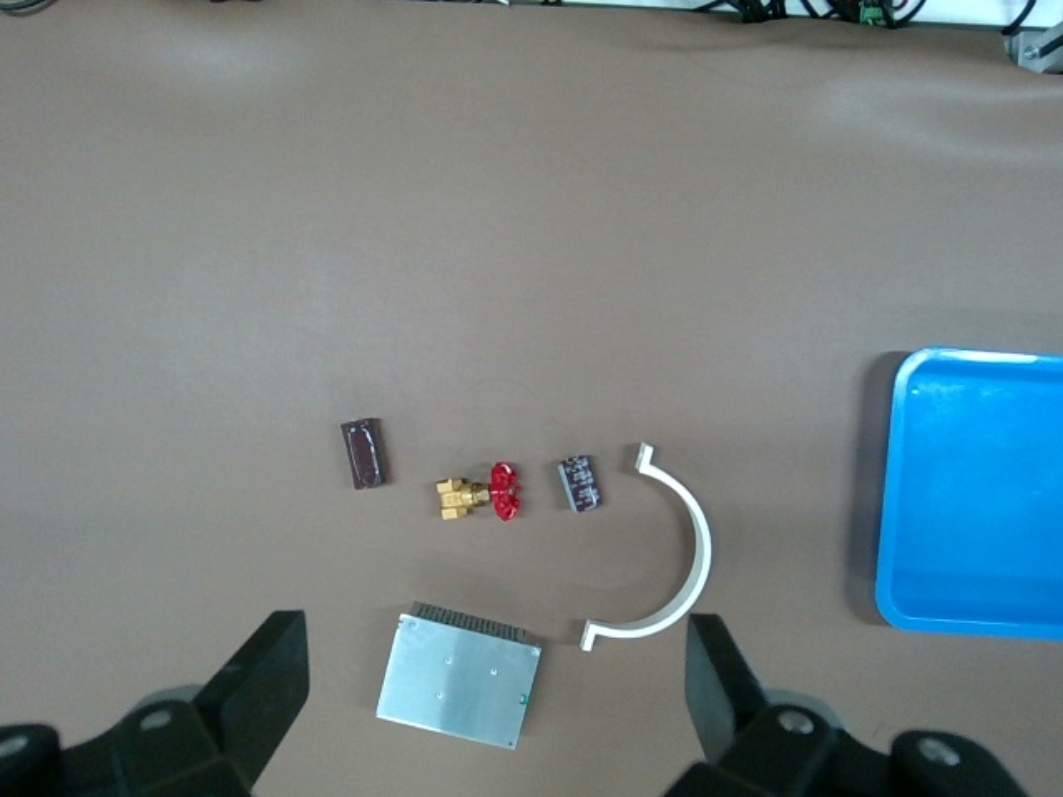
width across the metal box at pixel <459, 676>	13 centimeters.
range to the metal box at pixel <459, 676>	57 centimeters.
